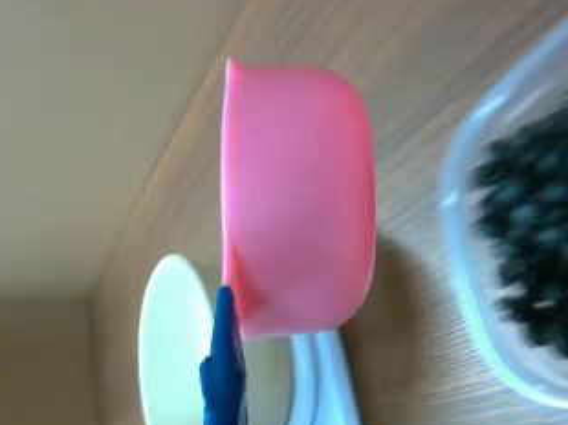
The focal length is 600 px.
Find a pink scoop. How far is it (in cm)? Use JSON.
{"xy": [295, 132], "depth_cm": 13.1}
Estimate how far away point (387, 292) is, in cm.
37.0
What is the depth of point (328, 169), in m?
0.130
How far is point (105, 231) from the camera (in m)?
0.939
